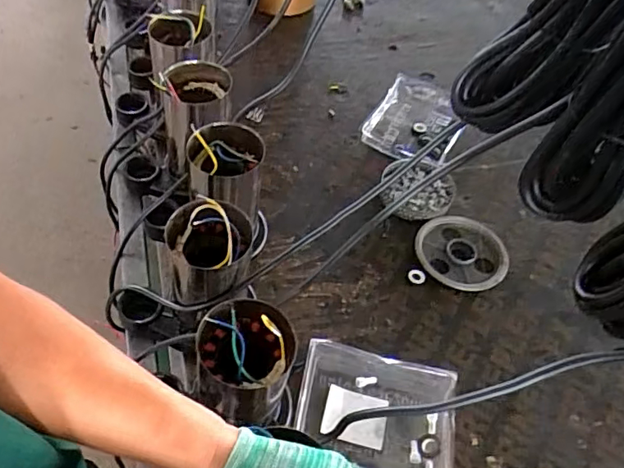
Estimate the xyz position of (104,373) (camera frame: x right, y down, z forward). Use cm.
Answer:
(-14.3, 9.7, 34.1)

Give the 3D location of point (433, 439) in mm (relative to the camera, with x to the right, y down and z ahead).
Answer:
(133, 232, 606)

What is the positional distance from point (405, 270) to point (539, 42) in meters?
0.393

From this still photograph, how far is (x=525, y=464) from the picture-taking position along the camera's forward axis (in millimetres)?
620

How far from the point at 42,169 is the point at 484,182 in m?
1.544

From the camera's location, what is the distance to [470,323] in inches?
28.52

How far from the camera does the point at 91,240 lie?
1.646 m

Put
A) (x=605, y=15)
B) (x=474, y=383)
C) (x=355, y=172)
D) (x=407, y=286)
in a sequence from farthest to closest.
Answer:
(x=355, y=172) > (x=407, y=286) > (x=474, y=383) > (x=605, y=15)

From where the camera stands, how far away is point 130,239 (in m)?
0.722

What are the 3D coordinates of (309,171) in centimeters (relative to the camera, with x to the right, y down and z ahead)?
(-0.8, -9.7, 86.3)

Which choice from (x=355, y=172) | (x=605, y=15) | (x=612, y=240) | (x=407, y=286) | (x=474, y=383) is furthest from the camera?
(x=355, y=172)

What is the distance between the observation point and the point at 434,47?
113.9 cm

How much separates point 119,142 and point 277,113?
272 mm

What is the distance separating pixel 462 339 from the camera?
0.704 meters

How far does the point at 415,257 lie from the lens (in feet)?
2.586

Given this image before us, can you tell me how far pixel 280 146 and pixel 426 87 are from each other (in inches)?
12.09

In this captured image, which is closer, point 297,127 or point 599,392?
point 599,392

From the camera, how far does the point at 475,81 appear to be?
468 millimetres

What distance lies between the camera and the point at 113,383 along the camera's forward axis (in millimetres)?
341

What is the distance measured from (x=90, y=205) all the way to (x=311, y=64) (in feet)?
3.271

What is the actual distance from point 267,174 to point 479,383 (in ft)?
1.383

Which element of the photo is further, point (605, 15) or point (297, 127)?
point (297, 127)

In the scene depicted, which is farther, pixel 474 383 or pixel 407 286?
pixel 407 286
